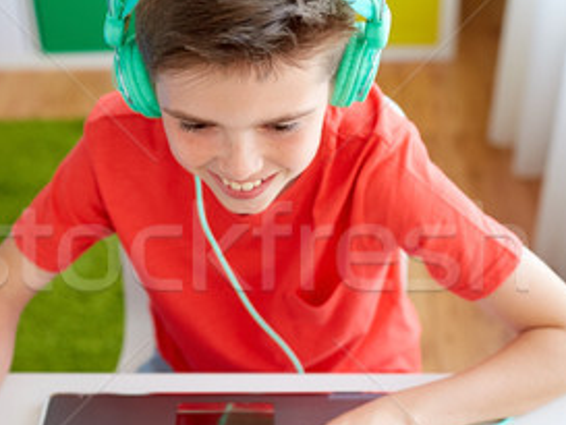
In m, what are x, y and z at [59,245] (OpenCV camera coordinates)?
(-0.23, 0.03, 1.07)

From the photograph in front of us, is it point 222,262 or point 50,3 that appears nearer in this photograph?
point 222,262

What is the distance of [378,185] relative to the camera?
1.02 meters

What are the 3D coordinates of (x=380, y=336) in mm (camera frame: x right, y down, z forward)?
(109, 139, 1172)

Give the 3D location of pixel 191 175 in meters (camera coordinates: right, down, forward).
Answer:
(-0.09, -0.04, 1.05)

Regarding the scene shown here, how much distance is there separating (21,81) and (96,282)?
2.84 ft

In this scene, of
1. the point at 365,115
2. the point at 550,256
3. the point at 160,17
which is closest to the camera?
the point at 160,17

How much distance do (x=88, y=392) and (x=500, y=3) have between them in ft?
7.62

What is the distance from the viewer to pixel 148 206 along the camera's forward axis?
3.51ft

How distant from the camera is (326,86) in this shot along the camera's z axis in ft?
2.95

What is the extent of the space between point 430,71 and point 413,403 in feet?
6.36

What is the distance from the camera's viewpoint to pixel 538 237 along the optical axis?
7.01 ft

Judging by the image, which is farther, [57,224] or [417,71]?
[417,71]

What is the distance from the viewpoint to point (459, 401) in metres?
0.91

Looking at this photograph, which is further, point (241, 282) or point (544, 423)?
point (241, 282)

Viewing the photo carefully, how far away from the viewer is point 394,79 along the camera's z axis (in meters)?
2.71

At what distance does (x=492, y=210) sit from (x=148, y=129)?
53.7 inches

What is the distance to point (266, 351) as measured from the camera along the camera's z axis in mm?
1139

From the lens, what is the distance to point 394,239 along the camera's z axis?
105cm

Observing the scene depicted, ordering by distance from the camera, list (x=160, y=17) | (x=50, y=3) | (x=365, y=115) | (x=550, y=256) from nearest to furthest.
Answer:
1. (x=160, y=17)
2. (x=365, y=115)
3. (x=550, y=256)
4. (x=50, y=3)

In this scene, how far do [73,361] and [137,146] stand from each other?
97 centimetres

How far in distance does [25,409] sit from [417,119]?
1784mm

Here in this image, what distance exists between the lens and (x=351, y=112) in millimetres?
1021
